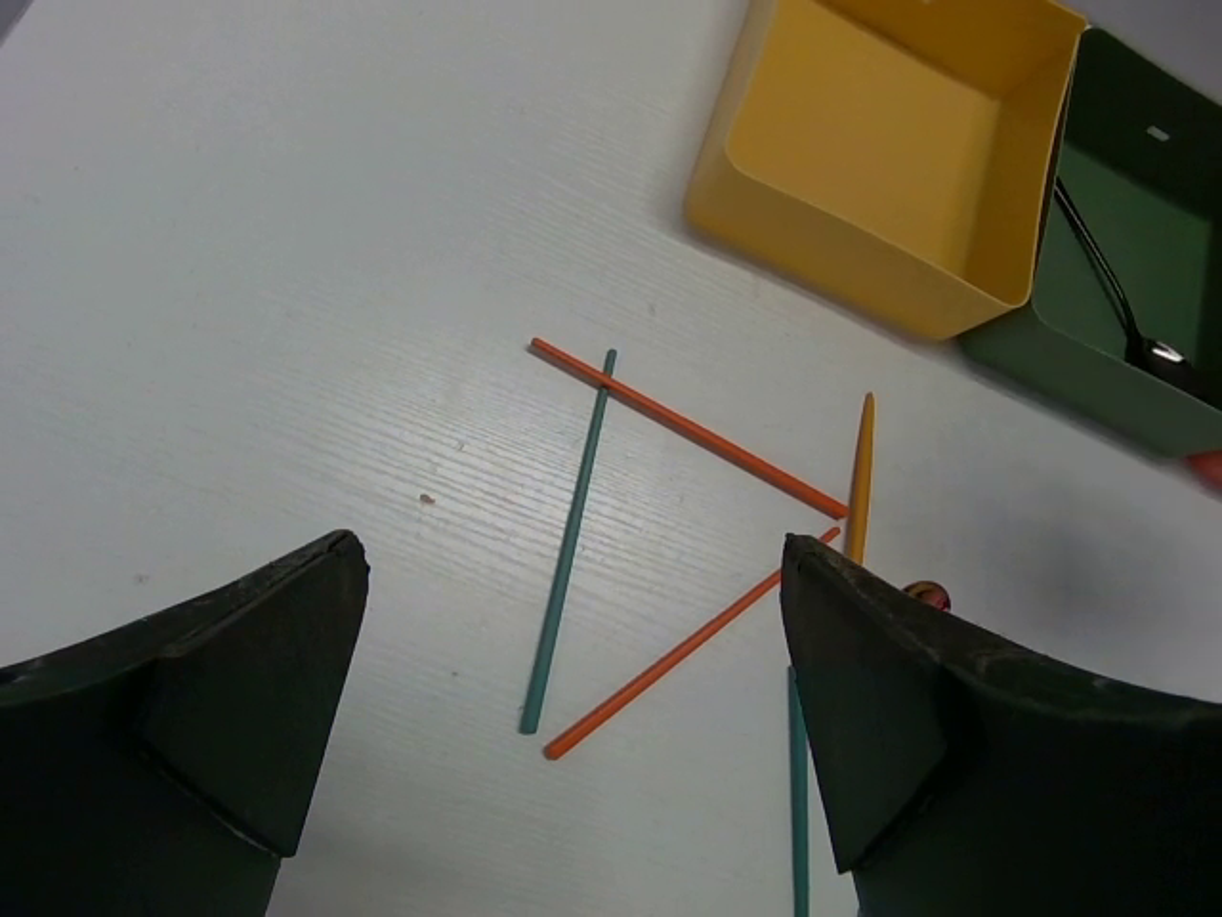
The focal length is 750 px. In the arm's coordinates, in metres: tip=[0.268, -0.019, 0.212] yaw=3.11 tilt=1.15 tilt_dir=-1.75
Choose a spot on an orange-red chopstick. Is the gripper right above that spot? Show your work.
Orange-red chopstick: pixel (583, 371)
Spot straight below the gripper: (451, 605)
Offset right in the picture ≈ 0.058 m
Offset up in the picture ≈ 0.115 m
Picture right, in the arm's axes = (cos(yaw), sin(yaw)) = (cos(3.11), sin(3.11)) = (-1.000, 0.032)
Picture up, in the arm's axes = (-sin(yaw), cos(yaw)) = (-0.032, -1.000)
Move = offset right × picture right + offset up × picture up = 0.058 × (-1.000, 0.032) + 0.115 × (-0.032, -1.000) = (-0.062, -0.113) m
New position = tip + move = (0.268, -0.019) + (-0.062, -0.113) = (0.206, -0.132) m
Distance to move = √((-0.062)² + (-0.113)²) = 0.129 m
Lined up (within 0.02 m)? 0.129 ≥ 0.02, so no
